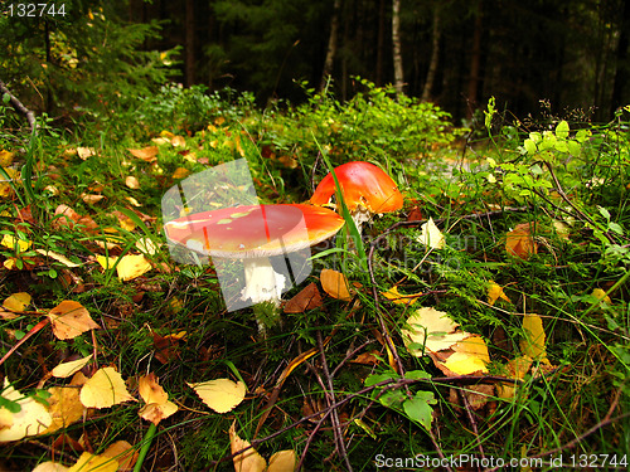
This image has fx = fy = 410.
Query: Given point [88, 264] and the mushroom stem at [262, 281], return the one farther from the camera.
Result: point [88, 264]
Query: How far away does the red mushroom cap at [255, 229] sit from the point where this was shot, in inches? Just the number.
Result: 11.1
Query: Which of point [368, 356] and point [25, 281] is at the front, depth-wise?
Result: point [368, 356]
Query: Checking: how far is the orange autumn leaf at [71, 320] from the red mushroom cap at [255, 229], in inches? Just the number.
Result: 6.7
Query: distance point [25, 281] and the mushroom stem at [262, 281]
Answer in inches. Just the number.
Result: 8.2
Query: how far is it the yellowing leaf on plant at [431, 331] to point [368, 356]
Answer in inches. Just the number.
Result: 2.1
